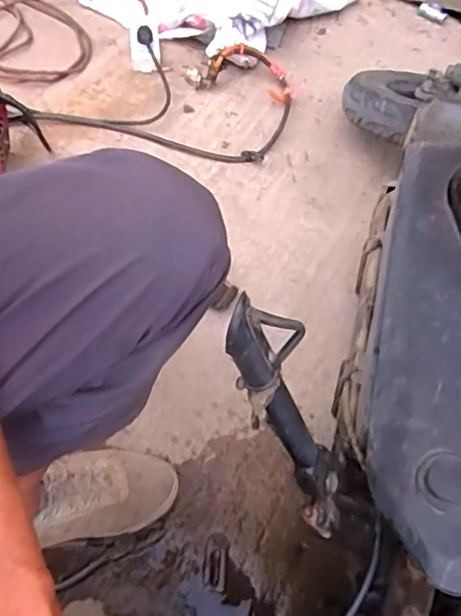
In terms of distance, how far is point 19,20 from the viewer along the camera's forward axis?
4.067 ft

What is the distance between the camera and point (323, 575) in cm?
68.3

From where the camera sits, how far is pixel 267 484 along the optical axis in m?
0.744

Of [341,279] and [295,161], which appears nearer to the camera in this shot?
[341,279]

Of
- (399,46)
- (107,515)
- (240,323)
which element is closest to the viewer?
(240,323)

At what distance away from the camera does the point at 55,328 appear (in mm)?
356

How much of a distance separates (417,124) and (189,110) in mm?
455

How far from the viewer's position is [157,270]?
35.6 cm

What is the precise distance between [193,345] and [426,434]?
0.411 metres

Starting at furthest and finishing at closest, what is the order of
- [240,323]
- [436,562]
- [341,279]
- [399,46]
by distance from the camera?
[399,46], [341,279], [436,562], [240,323]

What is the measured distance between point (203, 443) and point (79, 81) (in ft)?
2.603

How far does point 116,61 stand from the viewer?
3.942 feet

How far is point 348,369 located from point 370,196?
535 mm

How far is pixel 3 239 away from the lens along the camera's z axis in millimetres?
352

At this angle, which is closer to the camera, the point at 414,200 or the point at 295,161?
the point at 414,200

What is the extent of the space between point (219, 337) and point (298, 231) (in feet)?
0.854

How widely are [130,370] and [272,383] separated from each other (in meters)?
0.105

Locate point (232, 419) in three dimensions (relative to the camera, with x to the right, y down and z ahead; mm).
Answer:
(1, 154, 789)

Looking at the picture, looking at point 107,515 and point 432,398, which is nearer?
point 432,398

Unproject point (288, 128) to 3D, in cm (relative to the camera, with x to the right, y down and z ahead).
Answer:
(11.9, -37.0, 115.2)

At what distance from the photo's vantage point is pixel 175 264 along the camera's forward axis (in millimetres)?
360

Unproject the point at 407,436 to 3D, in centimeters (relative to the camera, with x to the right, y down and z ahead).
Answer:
(14.6, 10.6, 48.7)

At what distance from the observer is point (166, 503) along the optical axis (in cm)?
69.3
